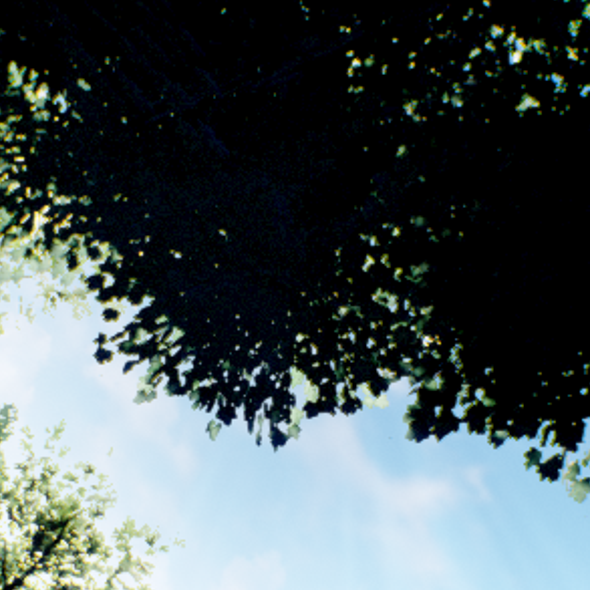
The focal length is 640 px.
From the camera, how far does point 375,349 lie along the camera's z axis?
278 inches

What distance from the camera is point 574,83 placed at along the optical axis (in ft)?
27.1

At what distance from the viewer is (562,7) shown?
886 centimetres

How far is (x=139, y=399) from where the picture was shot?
7479 millimetres

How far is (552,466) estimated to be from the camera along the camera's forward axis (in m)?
6.20

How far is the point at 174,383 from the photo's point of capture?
24.2ft

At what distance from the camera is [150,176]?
22.1ft

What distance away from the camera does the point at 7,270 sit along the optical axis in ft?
46.5

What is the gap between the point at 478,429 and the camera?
7081 millimetres
